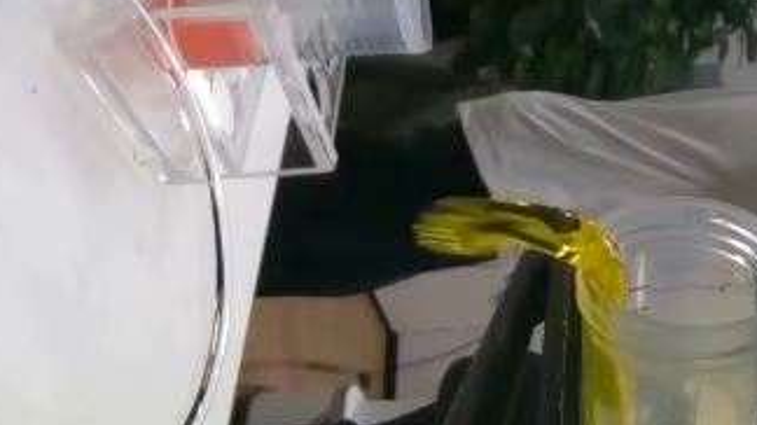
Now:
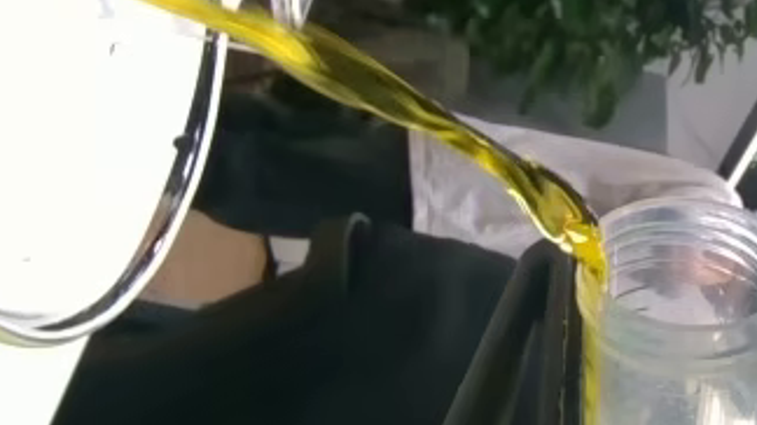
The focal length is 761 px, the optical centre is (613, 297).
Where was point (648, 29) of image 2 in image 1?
[689, 23]
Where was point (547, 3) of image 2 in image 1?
[585, 26]
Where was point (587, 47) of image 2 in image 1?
[634, 59]
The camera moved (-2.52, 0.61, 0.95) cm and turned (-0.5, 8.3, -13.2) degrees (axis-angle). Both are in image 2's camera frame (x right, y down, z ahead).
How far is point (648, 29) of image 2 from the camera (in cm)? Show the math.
In image 1: (689, 23)
Lens distortion: small
Corrected for the turn = (689, 23) rotated by (0.5, -8.3, 13.2) degrees = (640, 30)
Parallax in x = 640 - 648 = -8 px, too small to triangulate
Depth by eye ≈ 297.0 cm
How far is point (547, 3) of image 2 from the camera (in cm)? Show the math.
In image 1: (585, 26)
Lens distortion: small
Corrected for the turn = (585, 26) rotated by (0.5, -8.3, 13.2) degrees = (539, 4)
Parallax in x = 539 - 547 = -8 px, too small to triangulate
Depth by eye ≈ 274.5 cm
